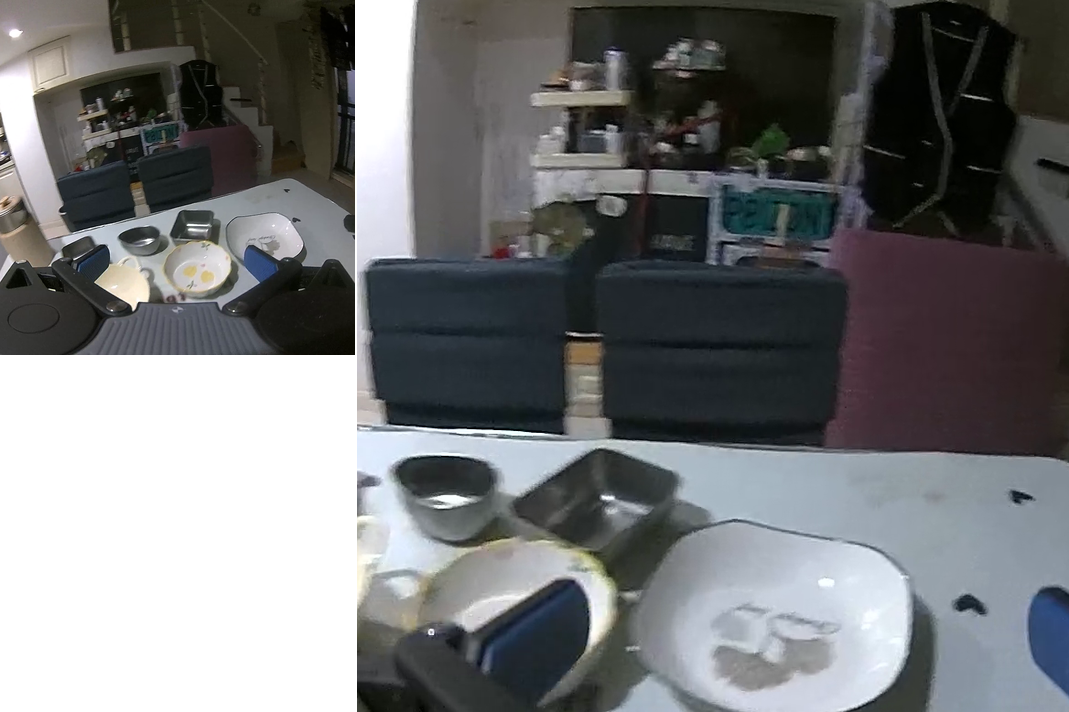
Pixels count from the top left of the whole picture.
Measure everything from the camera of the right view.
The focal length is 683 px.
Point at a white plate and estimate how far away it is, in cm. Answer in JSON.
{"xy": [779, 616], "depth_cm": 50.9}
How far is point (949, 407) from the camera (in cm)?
206.3
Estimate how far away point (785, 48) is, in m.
2.140
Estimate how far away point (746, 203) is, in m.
2.012
